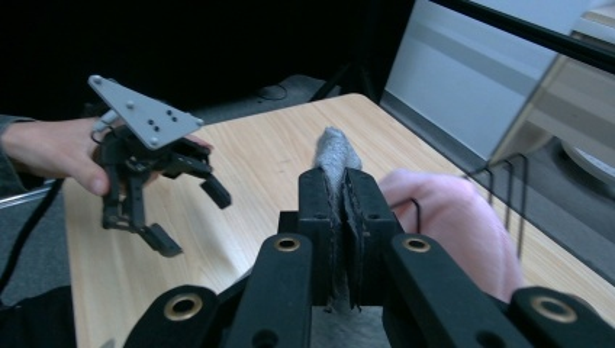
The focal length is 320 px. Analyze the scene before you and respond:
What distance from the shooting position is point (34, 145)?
295mm

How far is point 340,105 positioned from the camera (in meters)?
0.69

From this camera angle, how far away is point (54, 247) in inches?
40.32

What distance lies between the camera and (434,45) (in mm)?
1527

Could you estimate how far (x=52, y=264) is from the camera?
0.98m

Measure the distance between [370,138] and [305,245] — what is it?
0.56m

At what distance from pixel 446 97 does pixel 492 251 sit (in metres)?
1.51

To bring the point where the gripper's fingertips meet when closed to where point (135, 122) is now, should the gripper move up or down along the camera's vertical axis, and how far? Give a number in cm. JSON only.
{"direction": "up", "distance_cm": 4.8}

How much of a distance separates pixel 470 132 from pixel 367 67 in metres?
0.59

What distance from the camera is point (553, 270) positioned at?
431 millimetres

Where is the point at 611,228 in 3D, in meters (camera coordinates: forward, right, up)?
(1.324, 1.285, -0.231)

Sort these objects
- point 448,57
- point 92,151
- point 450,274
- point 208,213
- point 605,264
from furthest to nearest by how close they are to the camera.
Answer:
point 448,57 > point 605,264 > point 208,213 > point 92,151 > point 450,274

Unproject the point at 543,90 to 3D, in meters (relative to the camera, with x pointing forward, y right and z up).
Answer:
(1.219, 0.921, 0.325)

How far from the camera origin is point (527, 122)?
4.382 ft

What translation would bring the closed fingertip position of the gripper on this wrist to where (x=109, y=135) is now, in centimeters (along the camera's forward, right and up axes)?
(17.9, -19.3, 4.2)

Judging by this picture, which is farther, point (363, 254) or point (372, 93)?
point (372, 93)

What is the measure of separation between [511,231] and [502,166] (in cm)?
128.6

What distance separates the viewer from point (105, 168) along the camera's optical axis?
0.951ft

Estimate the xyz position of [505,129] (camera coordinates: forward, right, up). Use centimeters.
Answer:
(136.1, 86.3, 19.1)

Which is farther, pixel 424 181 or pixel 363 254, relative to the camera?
pixel 424 181

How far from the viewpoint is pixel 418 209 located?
24.9 cm

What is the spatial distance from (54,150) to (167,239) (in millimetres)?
134

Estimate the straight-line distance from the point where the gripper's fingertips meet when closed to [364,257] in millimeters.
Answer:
39

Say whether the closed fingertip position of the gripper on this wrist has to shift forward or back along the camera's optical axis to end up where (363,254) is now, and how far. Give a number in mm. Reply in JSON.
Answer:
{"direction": "back", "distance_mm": 36}

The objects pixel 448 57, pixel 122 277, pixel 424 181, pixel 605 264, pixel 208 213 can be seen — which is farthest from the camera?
pixel 448 57

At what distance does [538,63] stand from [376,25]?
0.67 metres

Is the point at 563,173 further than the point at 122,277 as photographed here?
Yes
